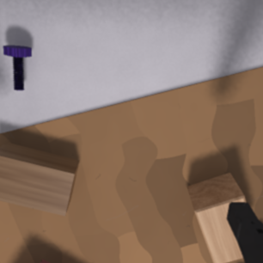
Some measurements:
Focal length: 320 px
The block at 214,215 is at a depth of 7.0 inches.
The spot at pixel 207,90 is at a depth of 7.4 inches.
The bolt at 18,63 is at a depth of 6.9 inches.
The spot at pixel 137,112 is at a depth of 7.5 inches.
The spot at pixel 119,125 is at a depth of 7.6 inches.
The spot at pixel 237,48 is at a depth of 7.2 inches.
